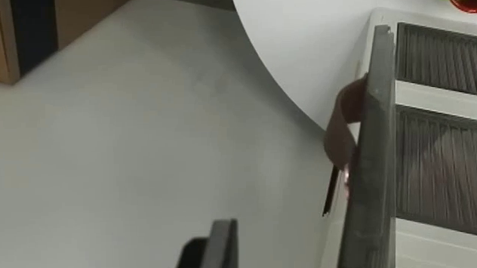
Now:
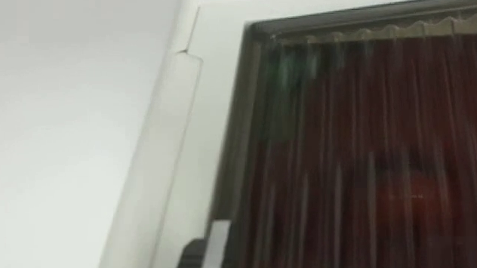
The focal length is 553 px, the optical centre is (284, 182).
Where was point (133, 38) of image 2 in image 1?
[200, 202]
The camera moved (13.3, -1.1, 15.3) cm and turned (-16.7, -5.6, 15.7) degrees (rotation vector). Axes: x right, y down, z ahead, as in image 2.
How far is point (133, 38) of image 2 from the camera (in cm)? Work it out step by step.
Same point in image 1: (200, 202)
Lens distortion: small
Without the rotation = (200, 202) rotated by (16.7, 5.6, -15.7) degrees = (239, 56)
Shift in x = 239 − 133 = 106 px
Pixels from centre = 239 − 284 = -45 px
Depth = (focal length × move right − pixels from centre × move ahead) ÷ shift = (553 × 13.3 − (-45) × 15.3) ÷ 106 = (7354.9 − (-688.5)) ÷ 106 = 8043.4 ÷ 106 = 75.9 cm
